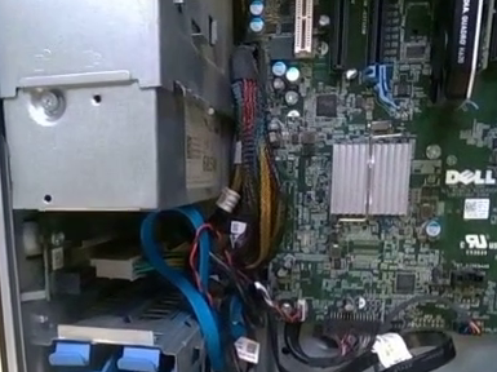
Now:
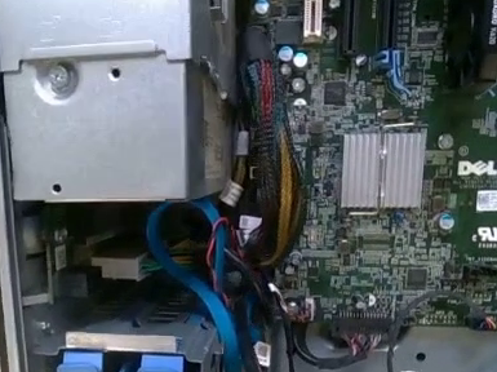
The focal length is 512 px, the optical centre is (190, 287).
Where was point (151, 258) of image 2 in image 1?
[144, 260]
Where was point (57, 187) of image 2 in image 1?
[48, 198]
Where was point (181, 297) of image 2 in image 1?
[176, 296]
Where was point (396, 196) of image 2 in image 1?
[384, 204]
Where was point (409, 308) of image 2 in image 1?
[398, 311]
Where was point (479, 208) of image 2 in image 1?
[466, 216]
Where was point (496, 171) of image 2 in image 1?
[483, 180]
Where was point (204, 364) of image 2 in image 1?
[180, 357]
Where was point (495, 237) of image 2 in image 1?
[482, 244]
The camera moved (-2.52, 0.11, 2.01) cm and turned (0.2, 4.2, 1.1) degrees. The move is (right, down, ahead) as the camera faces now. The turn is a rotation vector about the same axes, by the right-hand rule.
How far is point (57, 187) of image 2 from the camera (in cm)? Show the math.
Same point in image 1: (48, 198)
Lens distortion: small
Corrected for the turn = (48, 198) rotated by (-0.2, -4.2, -1.1) degrees = (5, 201)
Parallax in x = 5 − 57 = -52 px
Pixels from centre = 5 − 190 = -185 px
Depth = (focal length × move right − pixels from centre × move ahead) / parallax = (512 × (-2.52) − (-185) × 2.01) / (-52) = (-1290.24 − (-371.85)) / (-52) = -918.39 / (-52) = 17.7 cm
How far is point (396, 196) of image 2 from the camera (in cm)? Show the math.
Same point in image 1: (384, 204)
Lens distortion: small
Corrected for the turn = (384, 204) rotated by (-0.2, -4.2, -1.1) degrees = (341, 205)
Parallax in x = 341 − 396 = -55 px
Pixels from centre = 341 − 190 = 151 px
Depth = (focal length × move right − pixels from centre × move ahead) / parallax = (512 × (-2.52) − 151 × 2.01) / (-55) = (-1290.24 − 303.51) / (-55) = -1593.75 / (-55) = 29.0 cm
